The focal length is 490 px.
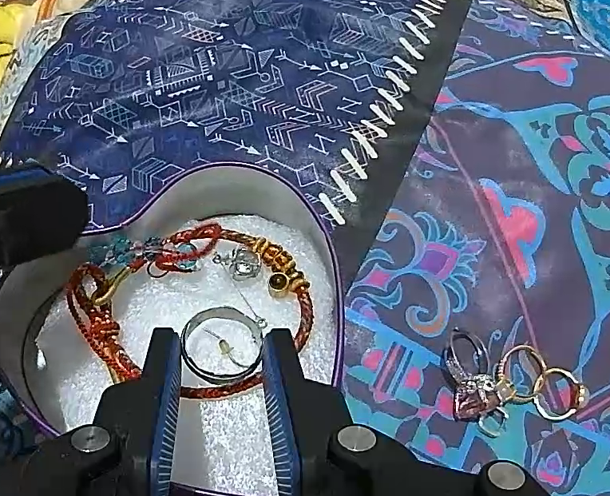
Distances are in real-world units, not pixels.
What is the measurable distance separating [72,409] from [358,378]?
0.280 feet

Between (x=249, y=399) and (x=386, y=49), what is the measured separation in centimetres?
16.2

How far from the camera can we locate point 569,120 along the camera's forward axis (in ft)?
0.60

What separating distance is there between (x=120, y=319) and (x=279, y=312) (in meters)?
0.04

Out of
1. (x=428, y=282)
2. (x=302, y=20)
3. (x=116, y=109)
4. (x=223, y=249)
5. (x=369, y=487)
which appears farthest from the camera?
(x=302, y=20)

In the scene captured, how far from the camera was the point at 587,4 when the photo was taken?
0.38m

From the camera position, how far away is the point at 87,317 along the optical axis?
0.13m

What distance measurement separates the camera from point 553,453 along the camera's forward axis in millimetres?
143

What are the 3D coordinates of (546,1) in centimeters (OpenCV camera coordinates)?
(18.6, -17.4, 30.0)

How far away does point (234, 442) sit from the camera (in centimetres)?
11.2

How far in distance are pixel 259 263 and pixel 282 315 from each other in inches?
0.68

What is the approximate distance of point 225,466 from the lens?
0.11 meters

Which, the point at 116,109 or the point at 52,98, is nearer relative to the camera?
the point at 116,109

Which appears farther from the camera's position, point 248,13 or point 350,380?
point 248,13

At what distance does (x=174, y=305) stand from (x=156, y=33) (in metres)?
0.16

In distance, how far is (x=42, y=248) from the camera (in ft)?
0.33

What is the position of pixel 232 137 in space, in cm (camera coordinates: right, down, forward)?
(-2.8, -4.4, 19.0)

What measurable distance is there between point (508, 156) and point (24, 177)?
6.57 inches

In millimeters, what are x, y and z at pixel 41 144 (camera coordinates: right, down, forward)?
(-126, -50, 211)

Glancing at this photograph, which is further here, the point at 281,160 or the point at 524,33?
the point at 524,33

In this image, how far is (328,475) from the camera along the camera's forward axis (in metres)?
0.08

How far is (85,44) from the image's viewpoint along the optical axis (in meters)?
0.23

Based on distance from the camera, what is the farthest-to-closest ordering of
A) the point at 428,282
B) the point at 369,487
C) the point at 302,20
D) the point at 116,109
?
the point at 302,20, the point at 116,109, the point at 428,282, the point at 369,487
